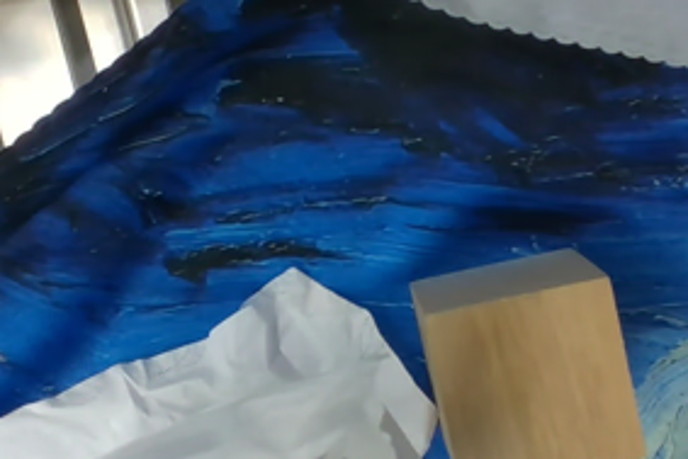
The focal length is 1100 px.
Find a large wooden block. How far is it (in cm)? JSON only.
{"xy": [516, 316], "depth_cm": 34.2}
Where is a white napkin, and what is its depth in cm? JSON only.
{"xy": [268, 421], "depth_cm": 40.0}
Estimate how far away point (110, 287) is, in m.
0.399
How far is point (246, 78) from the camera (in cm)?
38.7
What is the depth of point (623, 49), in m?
0.363
